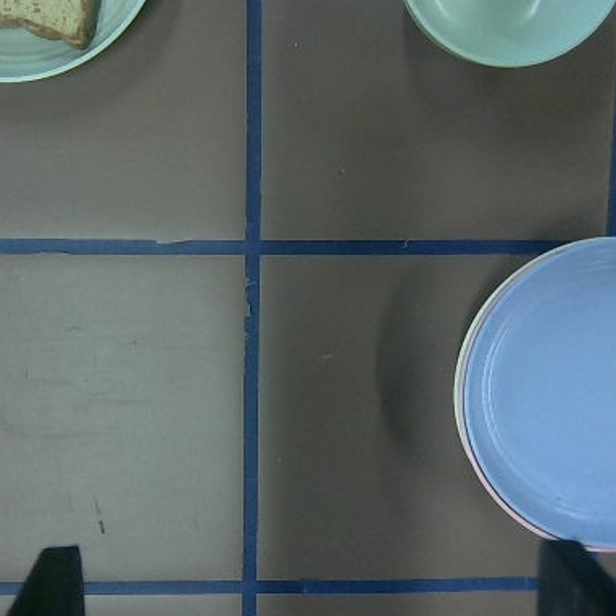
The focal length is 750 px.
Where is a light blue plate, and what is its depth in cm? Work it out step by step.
Position in the image: (607, 384)
Endpoints: (607, 239), (607, 549)
Apparent size = 549 - 239 = 310 px
Physical size ≈ 20.1 cm
Distance = focal length × physical size / apparent size = 750 × 20.1 / 310 = 48.6 cm
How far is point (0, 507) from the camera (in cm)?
51.5
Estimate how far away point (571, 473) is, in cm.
50.9
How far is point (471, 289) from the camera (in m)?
0.505
